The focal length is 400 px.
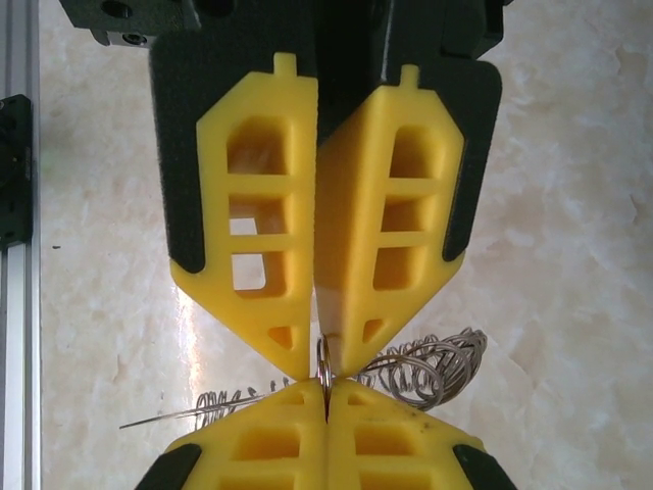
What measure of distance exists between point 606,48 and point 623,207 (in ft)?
0.567

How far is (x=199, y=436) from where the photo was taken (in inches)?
2.61

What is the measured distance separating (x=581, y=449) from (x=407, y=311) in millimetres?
322

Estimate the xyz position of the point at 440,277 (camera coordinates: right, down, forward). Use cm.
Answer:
(2.5, 0.6, 8.7)

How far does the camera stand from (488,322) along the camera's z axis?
1.142 feet

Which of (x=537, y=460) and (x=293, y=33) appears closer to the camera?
(x=293, y=33)

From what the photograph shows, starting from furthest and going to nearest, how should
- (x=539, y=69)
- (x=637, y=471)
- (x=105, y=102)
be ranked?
(x=105, y=102) > (x=539, y=69) > (x=637, y=471)

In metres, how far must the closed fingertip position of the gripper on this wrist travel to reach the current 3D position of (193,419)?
0.321

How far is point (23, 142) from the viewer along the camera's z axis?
1.563 feet

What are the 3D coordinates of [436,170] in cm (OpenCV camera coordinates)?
(2.2, -1.6, 8.0)

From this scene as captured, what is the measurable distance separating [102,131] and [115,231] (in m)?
0.133

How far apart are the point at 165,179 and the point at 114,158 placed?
0.459 meters

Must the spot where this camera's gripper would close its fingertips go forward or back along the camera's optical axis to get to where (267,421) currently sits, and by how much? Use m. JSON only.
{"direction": "back", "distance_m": 0.022}

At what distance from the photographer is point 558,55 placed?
0.408 m

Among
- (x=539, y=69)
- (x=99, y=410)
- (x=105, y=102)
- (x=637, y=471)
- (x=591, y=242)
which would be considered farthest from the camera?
(x=105, y=102)

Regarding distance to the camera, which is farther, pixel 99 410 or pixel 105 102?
pixel 105 102

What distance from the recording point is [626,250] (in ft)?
1.135

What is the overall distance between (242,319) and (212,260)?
1.3 centimetres

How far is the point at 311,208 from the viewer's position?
75 mm

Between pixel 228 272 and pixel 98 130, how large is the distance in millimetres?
496

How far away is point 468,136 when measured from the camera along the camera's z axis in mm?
78

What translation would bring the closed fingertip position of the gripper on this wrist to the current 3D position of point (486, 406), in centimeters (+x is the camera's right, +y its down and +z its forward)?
(13.1, 9.5, 23.7)

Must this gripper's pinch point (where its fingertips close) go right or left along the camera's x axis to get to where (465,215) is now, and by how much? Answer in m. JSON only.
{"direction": "right", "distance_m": 0.029}

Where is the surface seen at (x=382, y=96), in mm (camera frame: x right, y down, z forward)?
(10, -27, 71)

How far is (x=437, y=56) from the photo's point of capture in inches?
2.82

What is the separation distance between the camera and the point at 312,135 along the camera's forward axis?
0.071 metres

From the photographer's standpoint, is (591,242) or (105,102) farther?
(105,102)
